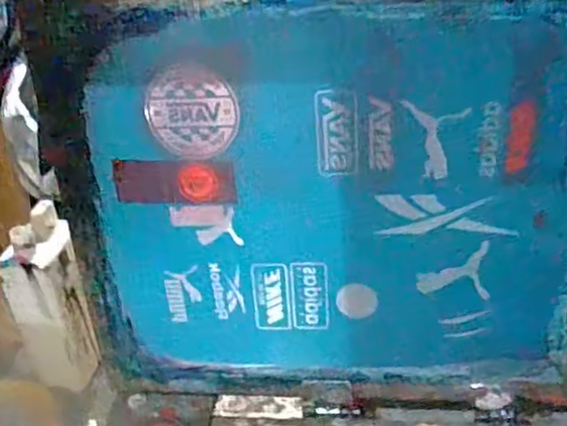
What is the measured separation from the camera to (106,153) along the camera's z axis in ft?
2.144

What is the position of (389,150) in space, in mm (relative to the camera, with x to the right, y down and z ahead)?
(100, -56, 621)

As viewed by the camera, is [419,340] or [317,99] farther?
[419,340]

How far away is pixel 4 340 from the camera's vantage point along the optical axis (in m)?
0.872

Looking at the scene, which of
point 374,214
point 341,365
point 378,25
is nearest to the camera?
point 378,25

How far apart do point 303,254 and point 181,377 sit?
218 mm

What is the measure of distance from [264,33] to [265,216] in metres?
0.173

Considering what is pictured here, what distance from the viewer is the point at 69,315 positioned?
760 millimetres

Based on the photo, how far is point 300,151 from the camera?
63.6 cm

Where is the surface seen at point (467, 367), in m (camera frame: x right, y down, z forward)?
(0.204, 0.170, 0.705)

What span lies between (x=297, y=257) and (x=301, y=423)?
0.201 metres

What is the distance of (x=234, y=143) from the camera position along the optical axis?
640 millimetres

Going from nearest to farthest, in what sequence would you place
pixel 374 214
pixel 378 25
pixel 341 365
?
pixel 378 25, pixel 374 214, pixel 341 365

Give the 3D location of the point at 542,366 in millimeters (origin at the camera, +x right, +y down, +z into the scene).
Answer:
(279, 165, 686)

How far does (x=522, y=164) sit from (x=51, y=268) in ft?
1.627

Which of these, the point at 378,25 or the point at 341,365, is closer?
the point at 378,25

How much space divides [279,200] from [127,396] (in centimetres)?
32.7

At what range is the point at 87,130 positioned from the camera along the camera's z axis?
64.5 centimetres

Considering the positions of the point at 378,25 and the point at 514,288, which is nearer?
the point at 378,25

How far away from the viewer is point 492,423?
2.326ft

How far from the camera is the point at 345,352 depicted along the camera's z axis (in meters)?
0.716

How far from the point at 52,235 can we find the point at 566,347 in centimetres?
57.0

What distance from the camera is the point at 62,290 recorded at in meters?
0.749
